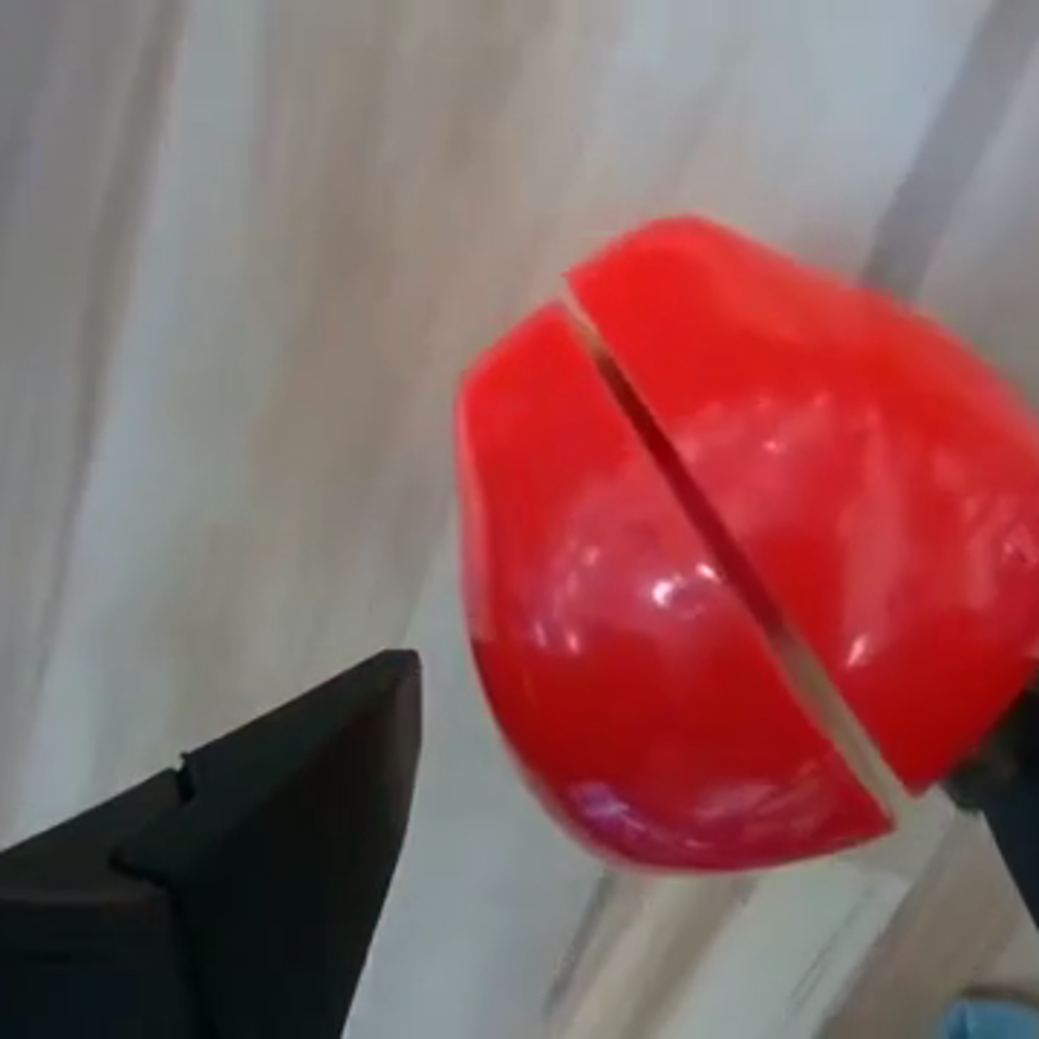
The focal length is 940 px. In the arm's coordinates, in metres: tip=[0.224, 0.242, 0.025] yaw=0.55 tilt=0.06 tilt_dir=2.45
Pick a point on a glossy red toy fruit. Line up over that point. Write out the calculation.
Glossy red toy fruit: pixel (763, 549)
Going straight down, the gripper lands at: (697, 692)
Offset right in the picture ≈ 0.003 m
Offset up in the picture ≈ 0.028 m
Picture right, in the arm's axes = (cos(yaw), sin(yaw)) = (cos(0.55), sin(0.55)) = (0.853, 0.523)
Picture up, in the arm's axes = (-sin(yaw), cos(yaw)) = (-0.523, 0.853)
Move = offset right · picture right + offset up · picture up = 0.003 · (0.853, 0.523) + 0.028 · (-0.523, 0.853) = (-0.012, 0.025) m
Goal = tip + move = (0.224, 0.242) + (-0.012, 0.025) = (0.212, 0.267) m
Distance to move = √((-0.012)² + 0.025²) = 0.028 m
Lined up before the move (within 0.02 m)? 0.028 ≥ 0.02, so no
